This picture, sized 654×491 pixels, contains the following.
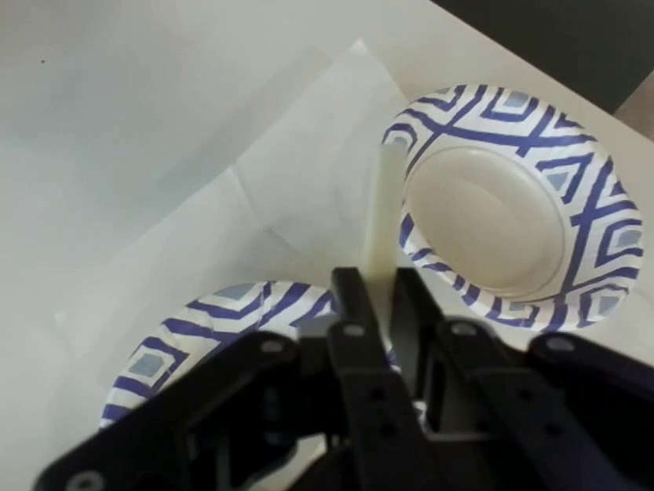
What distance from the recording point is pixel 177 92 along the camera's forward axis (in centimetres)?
33.6

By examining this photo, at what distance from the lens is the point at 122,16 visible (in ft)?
1.144

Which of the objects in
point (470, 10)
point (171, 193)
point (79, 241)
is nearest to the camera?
point (79, 241)

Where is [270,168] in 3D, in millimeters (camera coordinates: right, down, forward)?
(-32, -43, 323)

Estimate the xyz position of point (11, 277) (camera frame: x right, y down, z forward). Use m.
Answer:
(-0.153, 0.016, 0.265)

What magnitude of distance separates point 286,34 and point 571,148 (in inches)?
7.46

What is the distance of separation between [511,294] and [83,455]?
28.7cm

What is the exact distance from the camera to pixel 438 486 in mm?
76

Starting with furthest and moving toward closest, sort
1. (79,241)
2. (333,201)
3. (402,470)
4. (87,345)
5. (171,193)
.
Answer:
(333,201)
(171,193)
(79,241)
(87,345)
(402,470)

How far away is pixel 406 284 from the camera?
0.158 meters

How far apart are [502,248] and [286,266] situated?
0.430 ft

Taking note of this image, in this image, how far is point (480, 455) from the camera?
9.5 centimetres

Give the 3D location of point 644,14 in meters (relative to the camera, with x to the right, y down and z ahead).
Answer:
(0.358, -0.263, 0.702)

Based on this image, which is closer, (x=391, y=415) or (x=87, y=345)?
(x=391, y=415)

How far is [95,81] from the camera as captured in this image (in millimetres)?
324

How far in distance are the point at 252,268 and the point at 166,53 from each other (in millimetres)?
149

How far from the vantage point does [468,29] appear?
0.423 metres

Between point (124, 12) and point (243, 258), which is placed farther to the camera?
point (124, 12)

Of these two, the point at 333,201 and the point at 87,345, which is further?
the point at 333,201

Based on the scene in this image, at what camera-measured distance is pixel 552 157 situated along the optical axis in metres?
0.367

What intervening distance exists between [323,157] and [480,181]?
0.101 meters

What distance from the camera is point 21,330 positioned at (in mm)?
256
